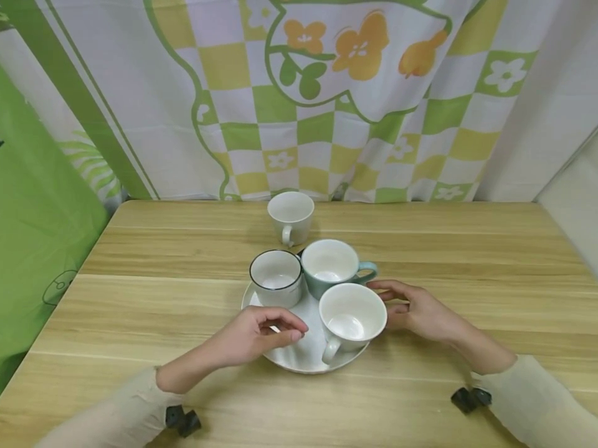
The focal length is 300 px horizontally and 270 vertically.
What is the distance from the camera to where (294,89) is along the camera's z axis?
49.7 centimetres

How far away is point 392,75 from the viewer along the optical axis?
0.48 m

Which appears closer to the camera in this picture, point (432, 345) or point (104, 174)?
point (432, 345)

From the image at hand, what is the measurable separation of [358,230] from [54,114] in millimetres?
667

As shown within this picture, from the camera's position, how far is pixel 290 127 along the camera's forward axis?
0.56m

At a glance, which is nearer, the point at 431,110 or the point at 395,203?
the point at 431,110

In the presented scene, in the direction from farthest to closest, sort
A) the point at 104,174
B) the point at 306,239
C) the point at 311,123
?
the point at 104,174 > the point at 306,239 > the point at 311,123

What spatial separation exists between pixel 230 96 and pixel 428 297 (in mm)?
479

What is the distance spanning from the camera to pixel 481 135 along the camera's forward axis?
574 millimetres

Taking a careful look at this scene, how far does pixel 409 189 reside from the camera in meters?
0.70

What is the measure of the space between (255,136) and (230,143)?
56 mm

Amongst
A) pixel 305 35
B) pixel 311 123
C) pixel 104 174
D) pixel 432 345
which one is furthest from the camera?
pixel 104 174

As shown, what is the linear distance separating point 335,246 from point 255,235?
0.797 ft

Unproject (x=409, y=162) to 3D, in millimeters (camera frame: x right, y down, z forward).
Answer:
(222, -137, 625)

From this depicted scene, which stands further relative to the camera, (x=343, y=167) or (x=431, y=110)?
(x=343, y=167)

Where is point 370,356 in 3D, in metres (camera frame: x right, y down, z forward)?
(0.114, 0.237, 0.492)

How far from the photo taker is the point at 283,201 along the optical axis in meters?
0.61

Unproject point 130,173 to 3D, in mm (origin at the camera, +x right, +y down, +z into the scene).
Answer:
(-399, -132, 684)

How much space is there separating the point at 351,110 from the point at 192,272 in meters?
0.46

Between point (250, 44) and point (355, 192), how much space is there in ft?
1.30

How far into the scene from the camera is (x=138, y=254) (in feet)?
2.10

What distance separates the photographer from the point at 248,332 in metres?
0.38

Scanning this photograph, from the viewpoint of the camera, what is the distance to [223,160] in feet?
2.06
